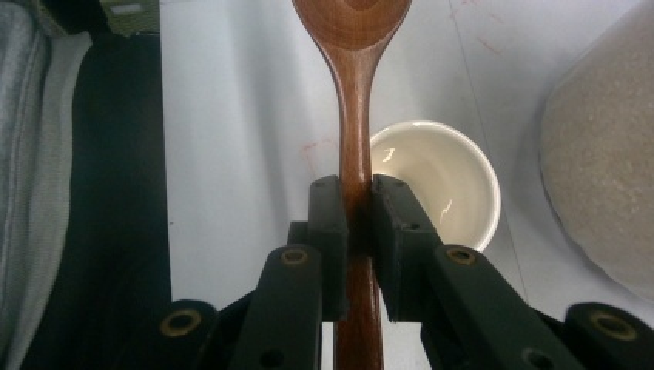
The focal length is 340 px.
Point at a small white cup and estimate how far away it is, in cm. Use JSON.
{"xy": [443, 181], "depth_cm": 16.4}
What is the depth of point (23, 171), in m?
0.236
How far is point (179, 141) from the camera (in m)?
0.204
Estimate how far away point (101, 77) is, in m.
0.285
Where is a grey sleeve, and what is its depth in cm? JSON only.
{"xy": [30, 154], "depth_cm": 24.2}
